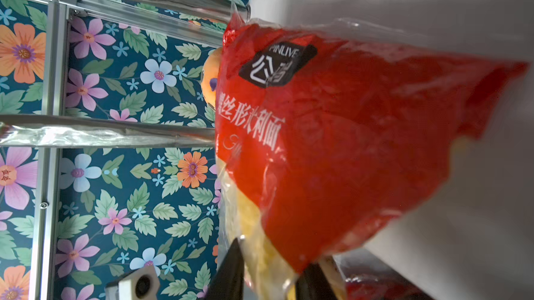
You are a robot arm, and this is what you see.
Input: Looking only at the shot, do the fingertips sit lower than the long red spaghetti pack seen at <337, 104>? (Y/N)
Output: Y
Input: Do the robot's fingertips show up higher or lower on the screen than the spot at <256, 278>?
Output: higher
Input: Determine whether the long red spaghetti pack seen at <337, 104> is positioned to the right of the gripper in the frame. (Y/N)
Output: Y
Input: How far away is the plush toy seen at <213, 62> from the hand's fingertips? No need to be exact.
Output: around 12 in
